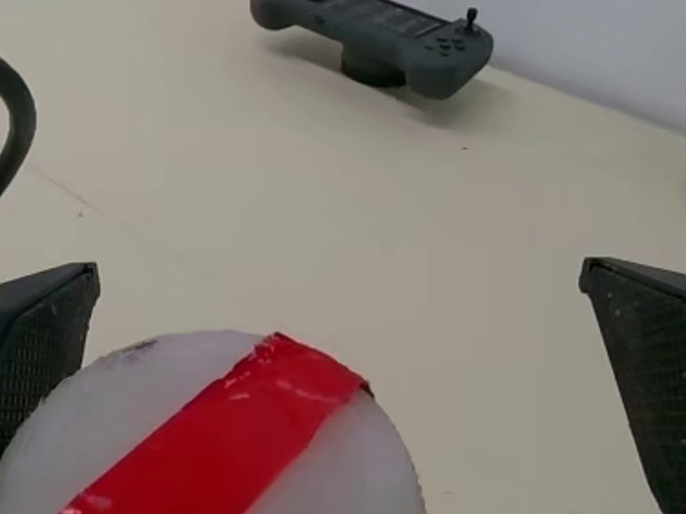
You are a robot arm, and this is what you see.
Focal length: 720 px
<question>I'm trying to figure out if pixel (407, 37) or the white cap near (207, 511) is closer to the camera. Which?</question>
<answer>the white cap near (207, 511)</answer>
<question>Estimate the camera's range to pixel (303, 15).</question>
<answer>58.2 centimeters</answer>
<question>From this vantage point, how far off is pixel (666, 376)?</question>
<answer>8.8 centimeters</answer>
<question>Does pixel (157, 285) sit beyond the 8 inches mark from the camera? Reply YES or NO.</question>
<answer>YES</answer>
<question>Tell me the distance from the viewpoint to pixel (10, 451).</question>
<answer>6.5 centimeters</answer>
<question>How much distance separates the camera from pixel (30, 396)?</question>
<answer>7.4 centimeters</answer>
